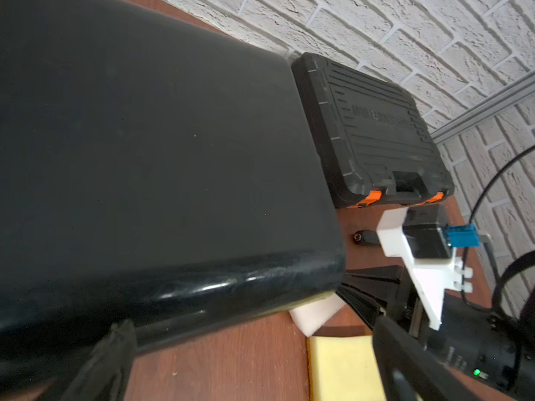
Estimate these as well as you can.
How much do I need to move up or down, in my own frame, to center the gripper on the sponge at pixel <343, 364> in centimeters? Answer in a sentence.
Nudge it 23.9 cm down.
Project the fingertip-to-sponge at pixel <343, 364> vector onto the approach axis: how long is it in centimeters? Tell me briefly.
Looks like 12.1 cm.
Where is the sponge at pixel <343, 364> left-right relative to the gripper fingers, and how far in centimeters? Reply in plain English.
Roughly 10.7 cm to the right for the sponge at pixel <343, 364>.
